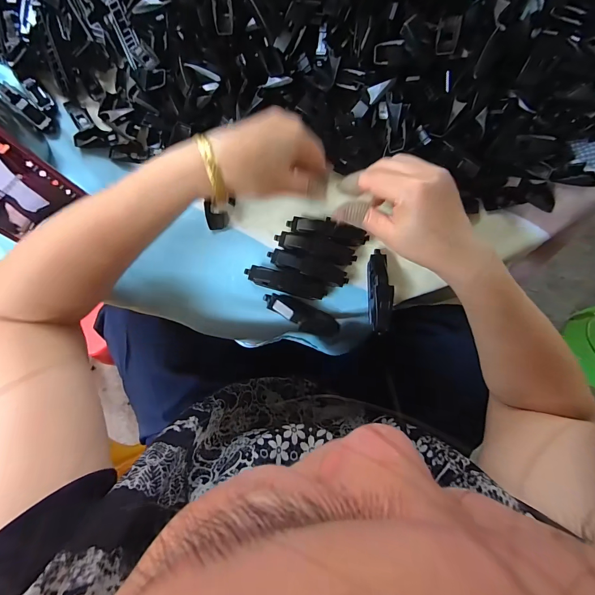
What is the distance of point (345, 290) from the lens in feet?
1.055

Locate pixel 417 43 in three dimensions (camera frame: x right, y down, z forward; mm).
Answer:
(107, -230, 286)

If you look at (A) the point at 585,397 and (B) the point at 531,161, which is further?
(B) the point at 531,161

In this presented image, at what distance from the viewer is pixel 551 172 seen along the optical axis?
0.323 m

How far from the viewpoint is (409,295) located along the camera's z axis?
12.92 inches

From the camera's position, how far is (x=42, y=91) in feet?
1.070

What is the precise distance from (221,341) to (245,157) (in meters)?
0.291

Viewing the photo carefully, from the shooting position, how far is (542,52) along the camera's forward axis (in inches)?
12.02

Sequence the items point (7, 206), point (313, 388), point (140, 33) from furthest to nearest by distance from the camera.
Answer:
point (313, 388), point (140, 33), point (7, 206)

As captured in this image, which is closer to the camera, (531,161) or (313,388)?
(531,161)

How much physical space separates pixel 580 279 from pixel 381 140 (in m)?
1.240

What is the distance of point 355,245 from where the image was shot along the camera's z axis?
0.324 m

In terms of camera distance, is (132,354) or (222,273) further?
(132,354)

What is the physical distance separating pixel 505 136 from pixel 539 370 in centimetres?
22.4

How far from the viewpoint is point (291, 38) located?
0.304m

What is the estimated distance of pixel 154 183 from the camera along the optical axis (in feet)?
0.720

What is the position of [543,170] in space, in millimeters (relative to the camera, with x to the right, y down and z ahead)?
(241, -126, 323)

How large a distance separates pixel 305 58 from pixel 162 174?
0.678 ft

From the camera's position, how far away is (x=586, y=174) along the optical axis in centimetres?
33.1

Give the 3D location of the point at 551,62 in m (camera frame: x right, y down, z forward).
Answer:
(0.239, -0.224, 0.306)

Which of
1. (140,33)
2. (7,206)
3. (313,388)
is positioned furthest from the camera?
(313,388)

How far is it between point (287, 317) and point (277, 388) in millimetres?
174

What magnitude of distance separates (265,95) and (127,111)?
146 millimetres
